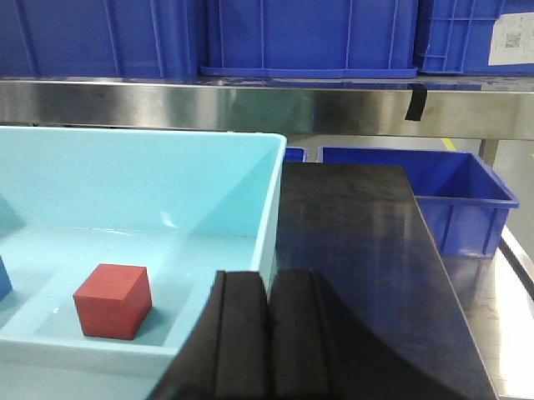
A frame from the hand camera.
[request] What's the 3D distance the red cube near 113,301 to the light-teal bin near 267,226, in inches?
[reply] The distance is about 4 in.
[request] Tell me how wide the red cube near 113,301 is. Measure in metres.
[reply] 0.05 m wide.
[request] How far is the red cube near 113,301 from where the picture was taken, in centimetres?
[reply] It's roughly 25 cm from the lens.
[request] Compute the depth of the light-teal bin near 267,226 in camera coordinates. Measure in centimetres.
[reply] I'd say 23 cm.
